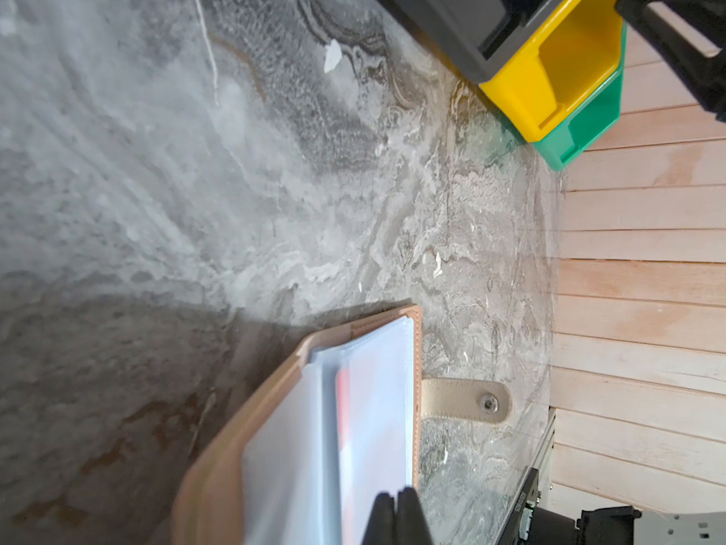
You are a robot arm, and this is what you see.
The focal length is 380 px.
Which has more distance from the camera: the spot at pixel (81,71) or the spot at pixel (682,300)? the spot at pixel (682,300)
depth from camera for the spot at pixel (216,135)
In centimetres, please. 10.4 cm
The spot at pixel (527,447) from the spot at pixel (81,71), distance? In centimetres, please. 55.8 cm
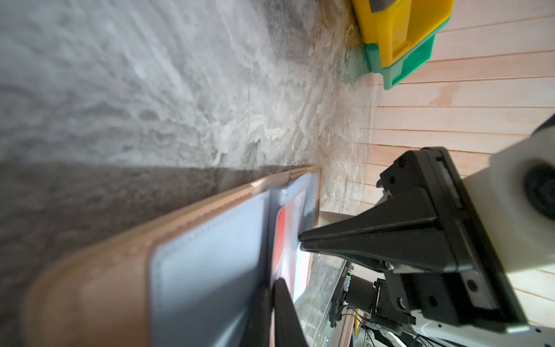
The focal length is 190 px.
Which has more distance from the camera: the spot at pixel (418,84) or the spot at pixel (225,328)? the spot at pixel (418,84)
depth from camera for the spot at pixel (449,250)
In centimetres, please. 10.4 cm
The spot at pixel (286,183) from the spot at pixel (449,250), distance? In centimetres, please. 9.3 cm
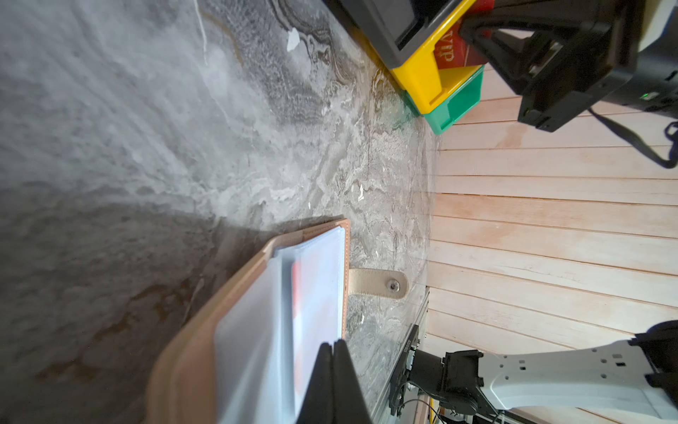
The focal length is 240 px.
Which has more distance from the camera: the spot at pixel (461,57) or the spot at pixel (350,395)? the spot at pixel (461,57)
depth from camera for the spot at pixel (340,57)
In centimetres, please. 15.5 cm
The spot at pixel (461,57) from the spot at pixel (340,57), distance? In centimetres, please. 14.9 cm
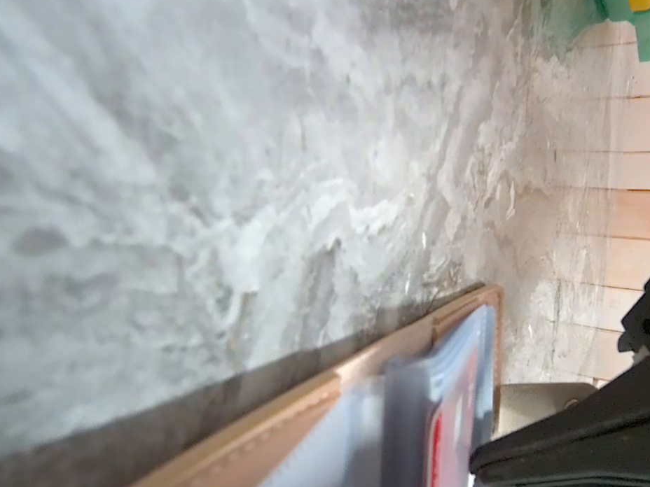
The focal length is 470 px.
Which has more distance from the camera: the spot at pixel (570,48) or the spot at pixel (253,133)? the spot at pixel (570,48)
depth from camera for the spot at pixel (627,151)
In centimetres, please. 64.0 cm
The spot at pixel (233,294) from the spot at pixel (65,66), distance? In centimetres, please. 3.0 cm
